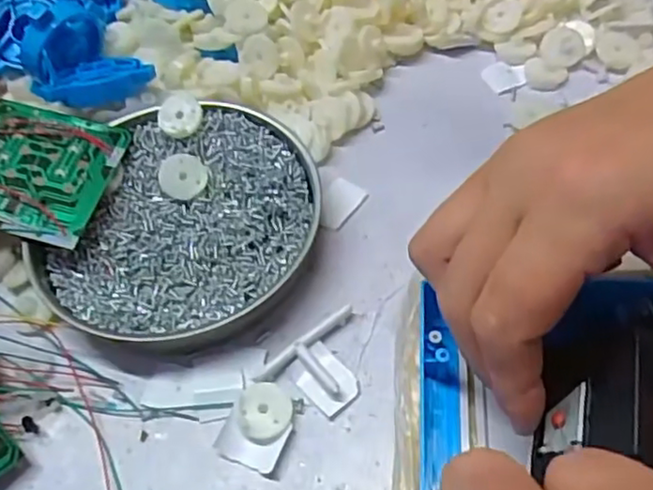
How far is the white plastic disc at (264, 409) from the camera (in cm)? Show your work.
Edge pixels: (264, 382), (264, 443)
Actual size ≈ 2.5 cm
Size in pixels = 443 − 382 = 61 px
Focal length ≈ 650 px
Distance = focal length × actual size ÷ size in pixels = 650 × 2.5 ÷ 61 = 26.6 cm
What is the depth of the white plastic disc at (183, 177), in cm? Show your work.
Edge pixels: (157, 177), (208, 177)
Actual size ≈ 2.5 cm
Size in pixels = 208 − 157 = 51 px
Distance = focal length × actual size ÷ size in pixels = 650 × 2.5 ÷ 51 = 31.9 cm
